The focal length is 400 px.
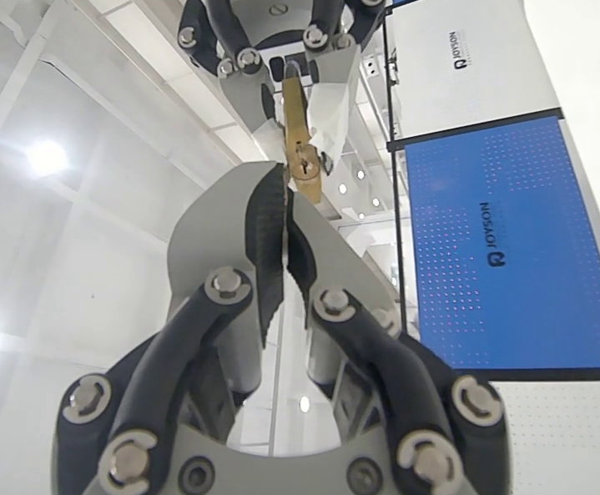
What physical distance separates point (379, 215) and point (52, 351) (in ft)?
13.986

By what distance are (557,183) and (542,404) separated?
1176 mm

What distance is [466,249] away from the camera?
2.304m

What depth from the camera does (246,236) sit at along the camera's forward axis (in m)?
0.100

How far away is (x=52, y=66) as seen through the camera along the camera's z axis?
144.44 inches

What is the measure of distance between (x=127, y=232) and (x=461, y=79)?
373.7 cm

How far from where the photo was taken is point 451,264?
2315 millimetres

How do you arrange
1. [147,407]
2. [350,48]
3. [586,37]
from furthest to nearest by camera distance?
1. [586,37]
2. [350,48]
3. [147,407]

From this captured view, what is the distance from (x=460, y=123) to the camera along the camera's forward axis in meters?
2.618

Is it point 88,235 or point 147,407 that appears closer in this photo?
point 147,407

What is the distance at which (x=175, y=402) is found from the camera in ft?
0.236

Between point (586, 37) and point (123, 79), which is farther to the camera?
point (123, 79)

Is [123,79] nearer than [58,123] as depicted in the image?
No

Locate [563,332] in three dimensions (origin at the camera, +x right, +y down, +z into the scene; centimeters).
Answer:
(127.2, 41.1, 196.6)

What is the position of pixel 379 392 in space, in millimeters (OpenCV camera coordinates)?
(14, 26, 75)

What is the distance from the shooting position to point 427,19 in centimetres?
306.0

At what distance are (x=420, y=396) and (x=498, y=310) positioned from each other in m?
2.303

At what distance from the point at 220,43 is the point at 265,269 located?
10.0 cm

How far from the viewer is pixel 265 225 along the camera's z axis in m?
0.111

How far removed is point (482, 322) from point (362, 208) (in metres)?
3.834

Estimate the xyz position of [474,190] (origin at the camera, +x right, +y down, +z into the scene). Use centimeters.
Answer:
(106.0, -34.2, 240.7)

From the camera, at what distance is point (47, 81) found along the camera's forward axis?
143.36 inches

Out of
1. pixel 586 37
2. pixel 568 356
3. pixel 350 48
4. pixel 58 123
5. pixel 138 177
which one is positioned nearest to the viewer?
pixel 350 48
